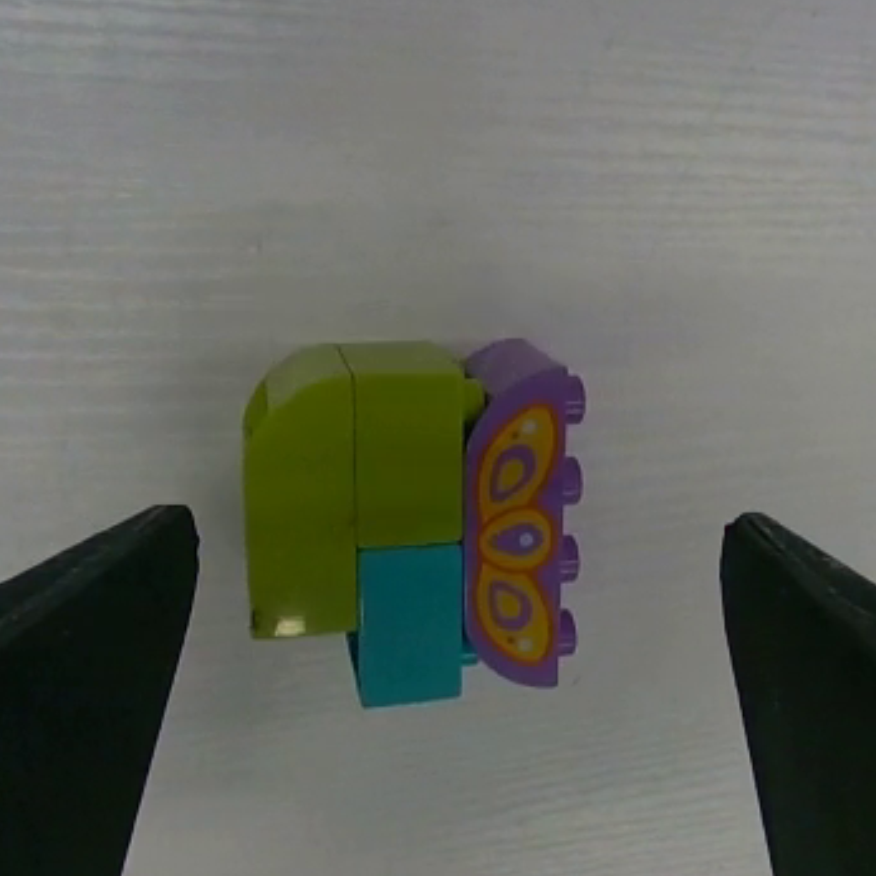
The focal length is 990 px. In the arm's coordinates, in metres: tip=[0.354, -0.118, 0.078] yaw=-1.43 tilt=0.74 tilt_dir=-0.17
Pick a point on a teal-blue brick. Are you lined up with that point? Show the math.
Teal-blue brick: pixel (410, 586)
Spot straight below the gripper: (417, 490)
Gap right in the image ≈ -0.002 m
Gap up in the image ≈ -0.018 m
Image right, in the arm's axes = (cos(yaw), sin(yaw)) = (cos(-1.43), sin(-1.43)) = (0.140, -0.990)
Image up, in the arm's axes = (-sin(yaw), cos(yaw)) = (0.990, 0.140)
Move = gap right × image right + gap up × image up = -0.002 × (0.140, -0.990) + (-0.018) × (0.990, 0.140) = (-0.018, -0.001) m
New position = tip + move = (0.354, -0.118) + (-0.018, -0.001) = (0.336, -0.119) m
Length of the move = √((-0.018)² + (-0.001)²) = 0.018 m
Lined up (within 0.02 m)? 0.018 < 0.02, so yes
